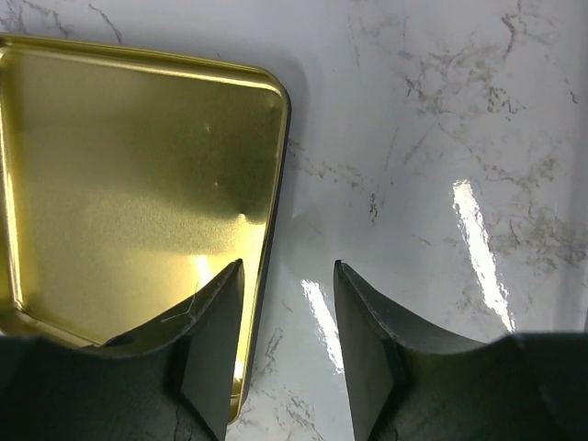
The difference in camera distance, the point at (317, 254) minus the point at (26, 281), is -5.7 centimetres.
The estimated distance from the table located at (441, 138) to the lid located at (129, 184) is 14.8 centimetres.
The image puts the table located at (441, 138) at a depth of 13.8 centimetres.
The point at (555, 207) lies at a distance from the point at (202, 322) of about 13.0 centimetres.
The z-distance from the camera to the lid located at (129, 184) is 18.2 centimetres.
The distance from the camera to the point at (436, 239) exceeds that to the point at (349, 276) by 2.3 centimetres.
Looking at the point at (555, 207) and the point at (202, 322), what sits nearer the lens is the point at (202, 322).
